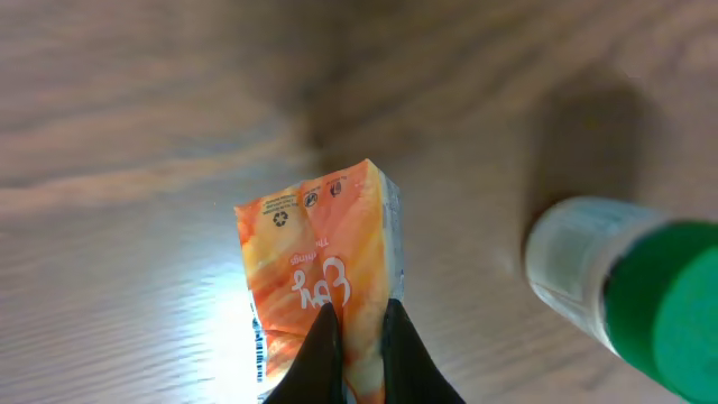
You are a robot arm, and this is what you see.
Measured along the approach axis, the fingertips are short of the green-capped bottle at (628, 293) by 44 mm.
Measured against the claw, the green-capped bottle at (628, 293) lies right.
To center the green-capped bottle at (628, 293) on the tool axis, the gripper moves 108 mm to the right and 22 mm down.
